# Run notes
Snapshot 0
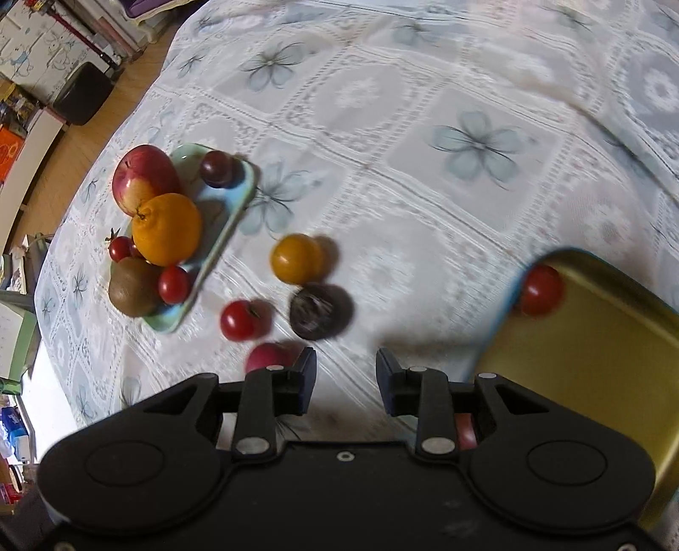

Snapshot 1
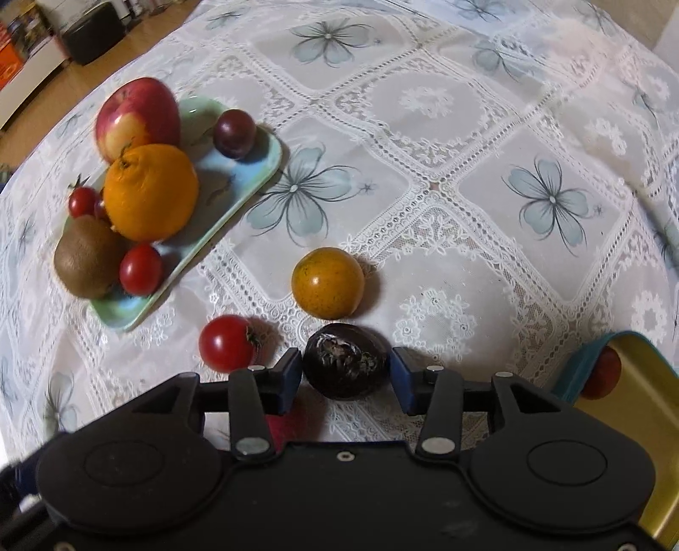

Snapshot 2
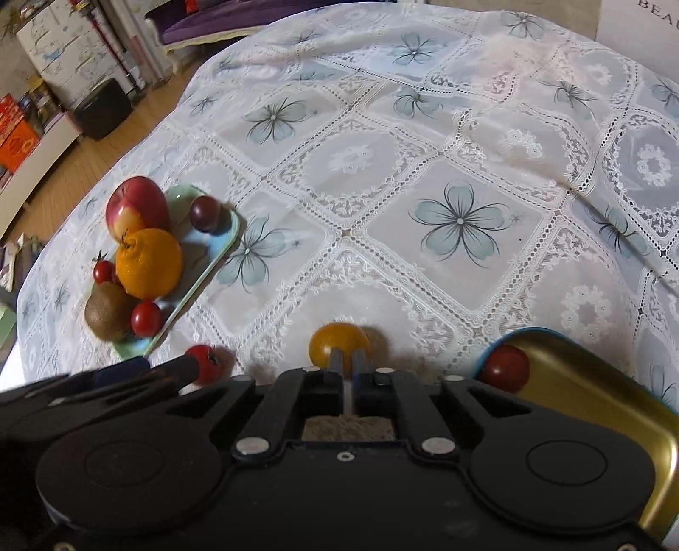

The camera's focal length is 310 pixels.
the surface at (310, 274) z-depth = 0.248 metres
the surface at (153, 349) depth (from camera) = 0.251 metres
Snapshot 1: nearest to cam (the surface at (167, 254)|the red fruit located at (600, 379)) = The red fruit located at (600, 379)
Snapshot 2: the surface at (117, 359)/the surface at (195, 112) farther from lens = The surface at (195, 112)
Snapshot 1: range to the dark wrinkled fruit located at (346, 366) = 0.129 metres
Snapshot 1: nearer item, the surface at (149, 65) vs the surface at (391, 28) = The surface at (391, 28)
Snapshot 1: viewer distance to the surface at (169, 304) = 0.185 metres
